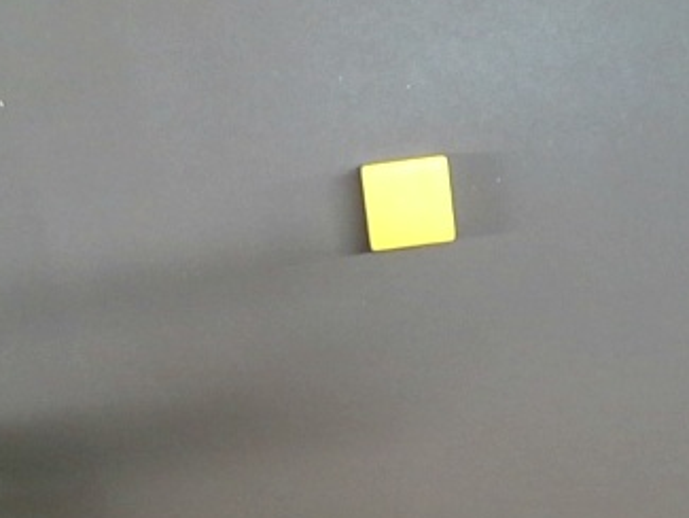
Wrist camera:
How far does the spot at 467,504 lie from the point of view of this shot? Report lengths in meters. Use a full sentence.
Seen from the camera, the spot at 467,504 lies at a depth of 0.556 m.
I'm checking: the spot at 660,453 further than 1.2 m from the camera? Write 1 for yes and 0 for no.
0
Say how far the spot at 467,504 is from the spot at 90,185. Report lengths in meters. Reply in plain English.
Straight-line distance, the spot at 467,504 to the spot at 90,185: 0.329 m.
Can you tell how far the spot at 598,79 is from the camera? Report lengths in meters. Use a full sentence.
The spot at 598,79 sits 0.516 m from the camera.
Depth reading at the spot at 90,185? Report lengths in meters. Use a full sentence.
The range from the camera to the spot at 90,185 is 0.529 m.
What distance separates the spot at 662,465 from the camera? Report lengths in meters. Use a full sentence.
The distance from the camera to the spot at 662,465 comes out to 0.550 m.
